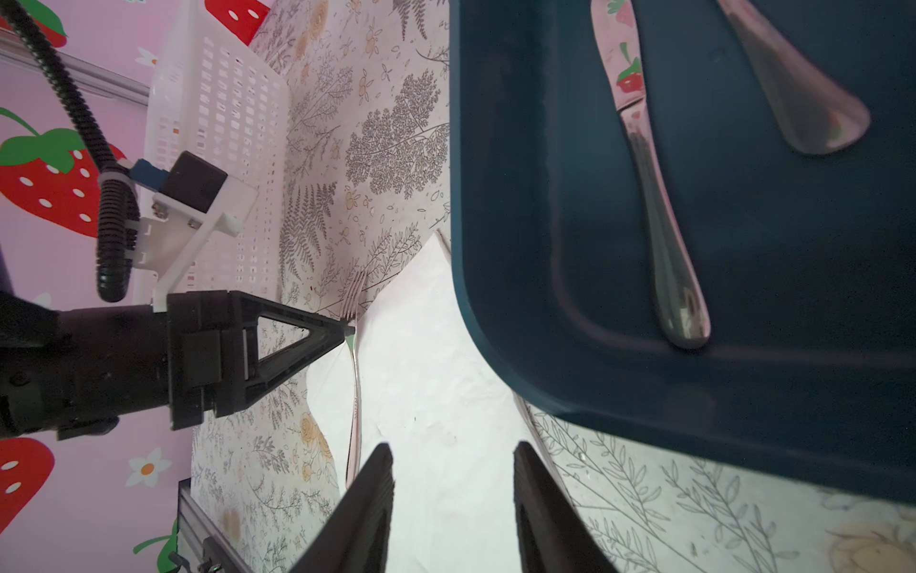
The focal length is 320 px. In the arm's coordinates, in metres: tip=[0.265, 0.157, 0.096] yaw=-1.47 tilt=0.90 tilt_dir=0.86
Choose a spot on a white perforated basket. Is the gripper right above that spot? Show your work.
White perforated basket: at (217, 112)
Going straight down, the gripper lands at: (560, 408)
Offset right in the picture ≈ -0.297 m
Offset up in the picture ≈ 0.232 m
Picture right, in the arm's axes = (cos(yaw), sin(yaw)) = (cos(-1.47), sin(-1.47)) = (0.101, -0.995)
Picture up, in the arm's axes = (-sin(yaw), cos(yaw)) = (0.995, 0.101)
Move = offset right × picture right + offset up × picture up = -0.297 × (0.101, -0.995) + 0.232 × (0.995, 0.101) = (0.201, 0.319) m
New position = tip + move = (0.265, 0.157) + (0.201, 0.319) = (0.466, 0.476) m
Distance to move = √(0.201² + 0.319²) = 0.377 m
Lined up (within 0.02 m)? 0.377 ≥ 0.02, so no
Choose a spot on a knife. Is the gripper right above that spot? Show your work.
Knife: at (682, 311)
Going straight down, the gripper lands at: (560, 408)
Offset right in the picture ≈ 0.052 m
Offset up in the picture ≈ 0.042 m
Picture right, in the arm's axes = (cos(yaw), sin(yaw)) = (cos(-1.47), sin(-1.47)) = (0.101, -0.995)
Picture up, in the arm's axes = (-sin(yaw), cos(yaw)) = (0.995, 0.101)
Move = offset right × picture right + offset up × picture up = 0.052 × (0.101, -0.995) + 0.042 × (0.995, 0.101) = (0.047, -0.047) m
New position = tip + move = (0.265, 0.157) + (0.047, -0.047) = (0.312, 0.110) m
Distance to move = √(0.047² + (-0.047)²) = 0.066 m
Lined up (within 0.02 m)? 0.066 ≥ 0.02, so no
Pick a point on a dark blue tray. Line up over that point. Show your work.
Dark blue tray: at (787, 392)
Going straight down, the gripper lands at: (560, 408)
Offset right in the picture ≈ 0.077 m
Offset up in the picture ≈ 0.018 m
Picture right, in the arm's axes = (cos(yaw), sin(yaw)) = (cos(-1.47), sin(-1.47)) = (0.101, -0.995)
Picture up, in the arm's axes = (-sin(yaw), cos(yaw)) = (0.995, 0.101)
Move = offset right × picture right + offset up × picture up = 0.077 × (0.101, -0.995) + 0.018 × (0.995, 0.101) = (0.026, -0.075) m
New position = tip + move = (0.265, 0.157) + (0.026, -0.075) = (0.291, 0.082) m
Distance to move = √(0.026² + (-0.075)²) = 0.079 m
Lined up to begin with (within 0.02 m)? 0.079 ≥ 0.02, so no
